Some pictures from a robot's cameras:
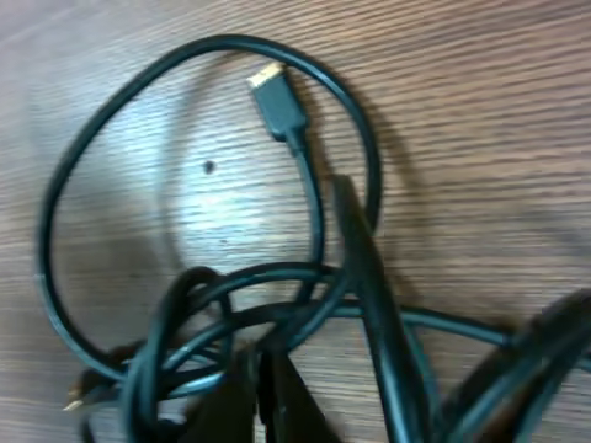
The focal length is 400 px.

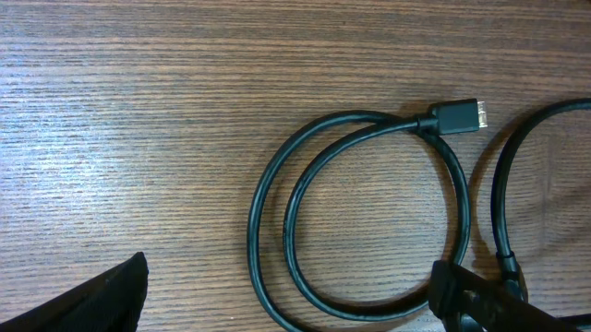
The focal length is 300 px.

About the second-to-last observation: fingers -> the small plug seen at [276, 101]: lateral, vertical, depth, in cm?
0.5 cm right; 5.1 cm up; 7.2 cm forward
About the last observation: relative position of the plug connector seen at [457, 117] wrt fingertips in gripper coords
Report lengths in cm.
7.6 cm right; 3.4 cm up; 6.4 cm forward
